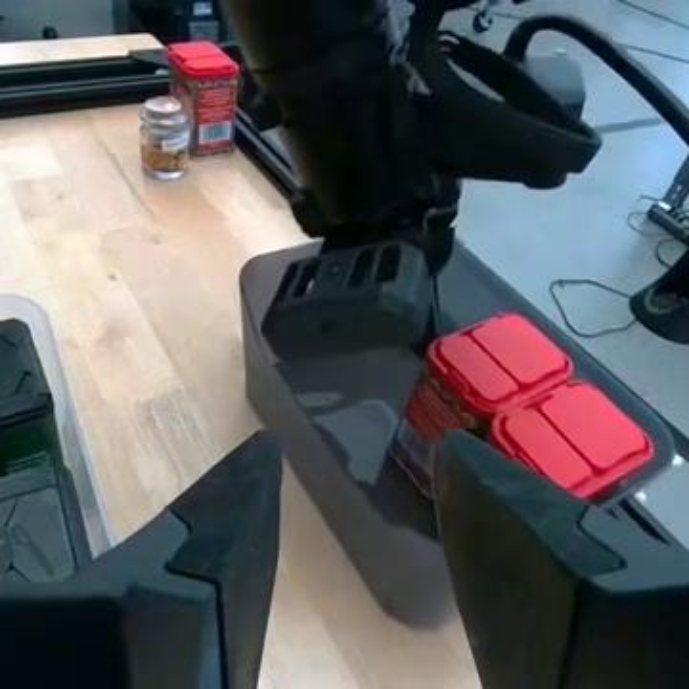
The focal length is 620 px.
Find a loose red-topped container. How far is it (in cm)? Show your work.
Position in the image: (200, 92)
Endpoints: (200, 40), (217, 154)
Size in the image = √((217 - 200)² + (154 - 40)²) = 115 px
Real size ≈ 9.6 cm
Distance from the camera = focal length · real size / size in the image = 620 · 9.6 / 115 = 51.8 cm
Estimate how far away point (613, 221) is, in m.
2.386
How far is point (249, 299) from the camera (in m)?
0.333
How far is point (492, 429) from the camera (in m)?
0.268
